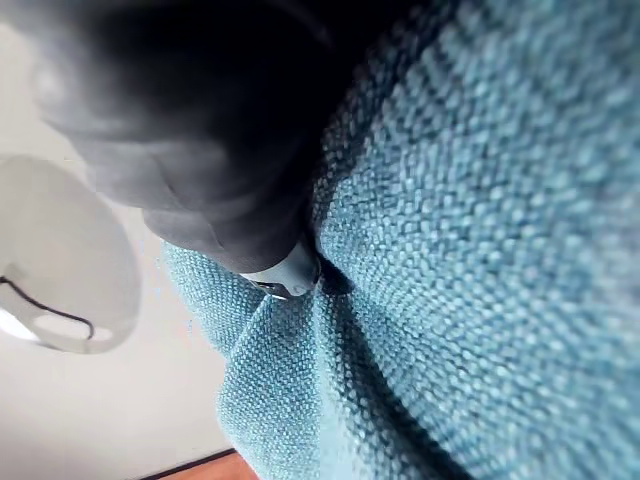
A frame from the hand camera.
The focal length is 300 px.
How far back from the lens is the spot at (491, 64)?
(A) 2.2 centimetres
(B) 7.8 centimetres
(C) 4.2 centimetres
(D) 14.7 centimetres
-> C
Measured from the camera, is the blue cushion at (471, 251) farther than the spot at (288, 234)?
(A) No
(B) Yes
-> A
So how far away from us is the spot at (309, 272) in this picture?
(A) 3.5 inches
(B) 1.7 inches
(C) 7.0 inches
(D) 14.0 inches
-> A
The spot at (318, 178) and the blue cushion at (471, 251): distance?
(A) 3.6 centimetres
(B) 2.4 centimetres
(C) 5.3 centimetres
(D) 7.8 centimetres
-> A
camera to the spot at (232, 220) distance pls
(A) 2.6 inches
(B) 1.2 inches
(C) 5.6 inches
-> A
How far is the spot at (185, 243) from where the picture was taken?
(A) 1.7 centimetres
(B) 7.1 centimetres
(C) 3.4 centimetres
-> B
